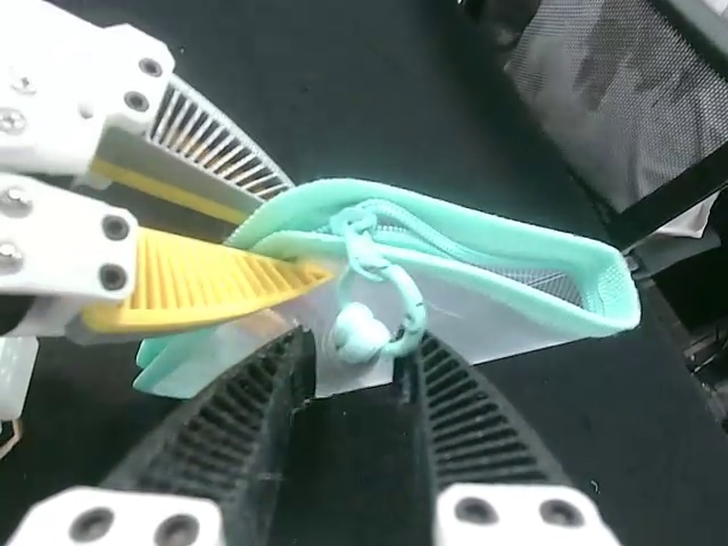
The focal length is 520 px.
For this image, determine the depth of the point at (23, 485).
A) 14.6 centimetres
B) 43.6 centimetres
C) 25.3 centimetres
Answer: C) 25.3 centimetres
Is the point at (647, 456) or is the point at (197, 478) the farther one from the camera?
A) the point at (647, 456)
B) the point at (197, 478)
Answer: A) the point at (647, 456)
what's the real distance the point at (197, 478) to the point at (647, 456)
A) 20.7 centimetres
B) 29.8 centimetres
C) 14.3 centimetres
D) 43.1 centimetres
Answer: D) 43.1 centimetres
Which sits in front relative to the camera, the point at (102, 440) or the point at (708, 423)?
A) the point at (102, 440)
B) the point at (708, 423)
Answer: A) the point at (102, 440)
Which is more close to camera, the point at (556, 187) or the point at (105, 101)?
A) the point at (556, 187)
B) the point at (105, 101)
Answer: B) the point at (105, 101)
